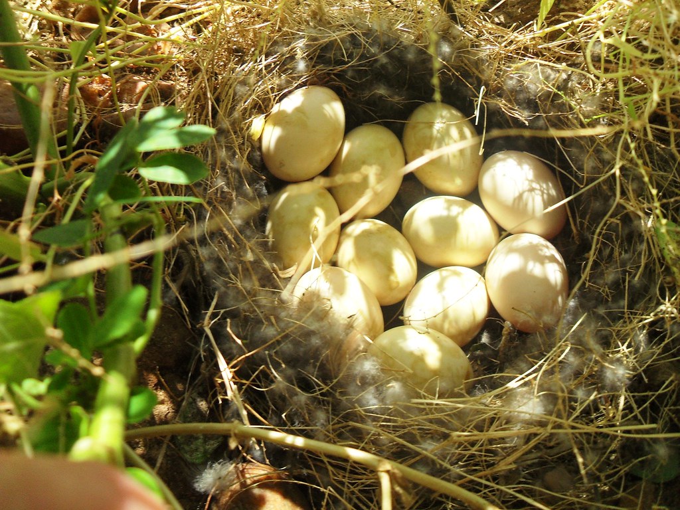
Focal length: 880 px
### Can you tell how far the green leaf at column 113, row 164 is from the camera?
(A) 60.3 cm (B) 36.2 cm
(B) 36.2 cm

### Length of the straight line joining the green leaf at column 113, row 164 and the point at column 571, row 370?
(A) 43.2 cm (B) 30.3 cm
(B) 30.3 cm

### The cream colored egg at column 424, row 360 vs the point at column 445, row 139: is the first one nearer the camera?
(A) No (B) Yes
(B) Yes

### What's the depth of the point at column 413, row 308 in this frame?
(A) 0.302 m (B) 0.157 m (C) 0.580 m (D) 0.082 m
(C) 0.580 m

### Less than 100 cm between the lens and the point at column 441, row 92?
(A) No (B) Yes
(B) Yes

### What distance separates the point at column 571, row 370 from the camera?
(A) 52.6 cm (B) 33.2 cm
(A) 52.6 cm

